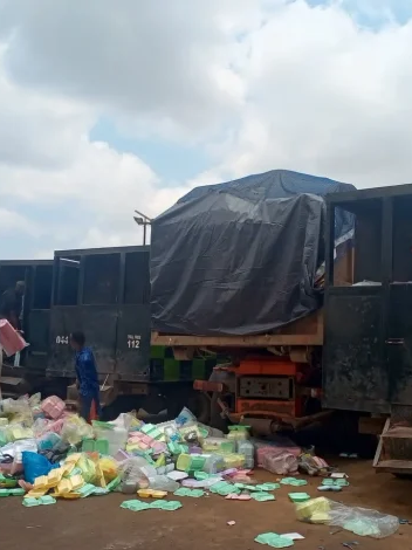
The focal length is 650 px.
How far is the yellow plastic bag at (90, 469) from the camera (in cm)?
638.7
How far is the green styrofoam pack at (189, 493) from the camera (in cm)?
630.9
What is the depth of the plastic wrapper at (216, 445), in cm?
770.3
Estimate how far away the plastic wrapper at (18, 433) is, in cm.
777.3
